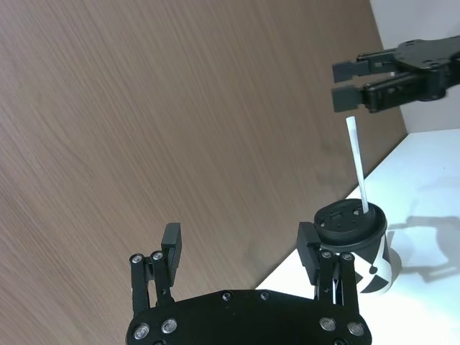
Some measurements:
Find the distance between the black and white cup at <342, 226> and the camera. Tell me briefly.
The depth of the black and white cup at <342, 226> is 0.332 m.
